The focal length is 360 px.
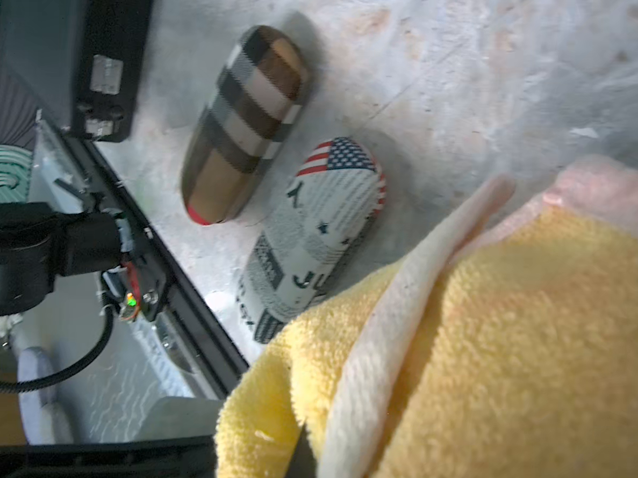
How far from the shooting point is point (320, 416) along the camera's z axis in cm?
7.5

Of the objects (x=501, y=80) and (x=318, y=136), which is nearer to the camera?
(x=501, y=80)

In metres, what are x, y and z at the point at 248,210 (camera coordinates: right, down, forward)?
(-0.060, -0.023, 0.322)

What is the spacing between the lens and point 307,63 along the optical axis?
267 millimetres

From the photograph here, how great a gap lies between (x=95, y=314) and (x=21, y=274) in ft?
0.65

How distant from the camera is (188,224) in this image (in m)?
0.38

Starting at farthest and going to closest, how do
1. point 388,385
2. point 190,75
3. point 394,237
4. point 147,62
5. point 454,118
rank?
point 147,62 → point 190,75 → point 394,237 → point 454,118 → point 388,385

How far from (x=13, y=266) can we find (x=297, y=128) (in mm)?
270

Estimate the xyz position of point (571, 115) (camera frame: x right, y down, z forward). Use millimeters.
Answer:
(125, -57, 170)

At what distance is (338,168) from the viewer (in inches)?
8.69

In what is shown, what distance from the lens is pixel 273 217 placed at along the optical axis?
0.847 ft

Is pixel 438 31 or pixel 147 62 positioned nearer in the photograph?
pixel 438 31

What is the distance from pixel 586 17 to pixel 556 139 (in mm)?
54

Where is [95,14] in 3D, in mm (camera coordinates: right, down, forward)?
(-209, -198, 352)

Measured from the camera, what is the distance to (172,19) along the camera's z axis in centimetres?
36.6

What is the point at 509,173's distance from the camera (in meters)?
0.19

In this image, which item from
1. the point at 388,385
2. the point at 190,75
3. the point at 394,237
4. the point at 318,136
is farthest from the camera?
the point at 190,75

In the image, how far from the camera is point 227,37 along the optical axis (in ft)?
1.05

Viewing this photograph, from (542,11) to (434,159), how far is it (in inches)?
3.38

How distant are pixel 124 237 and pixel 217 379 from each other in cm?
18.3

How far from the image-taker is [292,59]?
24.4 cm

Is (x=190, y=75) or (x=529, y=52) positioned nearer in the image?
(x=529, y=52)

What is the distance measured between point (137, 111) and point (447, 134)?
35.8 cm
